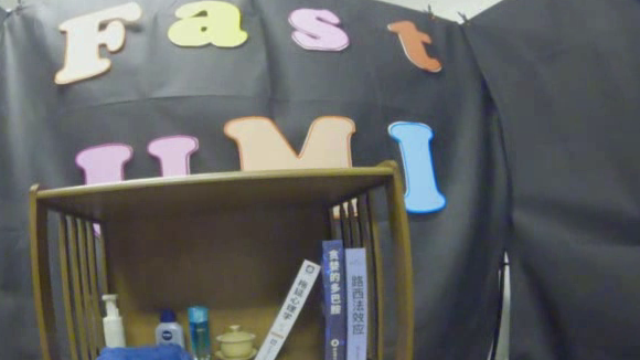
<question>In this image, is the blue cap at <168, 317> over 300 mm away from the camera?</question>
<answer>yep</answer>
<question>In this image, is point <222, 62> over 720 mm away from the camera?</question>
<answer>yep</answer>
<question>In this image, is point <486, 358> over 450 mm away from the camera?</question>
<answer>yep</answer>
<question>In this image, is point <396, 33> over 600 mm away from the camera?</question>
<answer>yep</answer>
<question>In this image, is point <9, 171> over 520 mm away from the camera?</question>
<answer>yep</answer>
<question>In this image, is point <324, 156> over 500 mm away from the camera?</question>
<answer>yep</answer>
